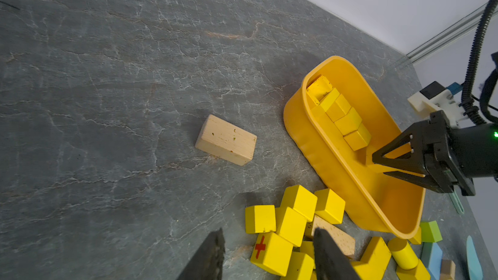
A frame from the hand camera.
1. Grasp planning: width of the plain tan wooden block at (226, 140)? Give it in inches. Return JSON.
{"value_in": 1.5}
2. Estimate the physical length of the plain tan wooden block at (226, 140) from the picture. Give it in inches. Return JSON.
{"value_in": 2.4}
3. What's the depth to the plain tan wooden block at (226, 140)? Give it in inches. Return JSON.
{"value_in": 8.6}
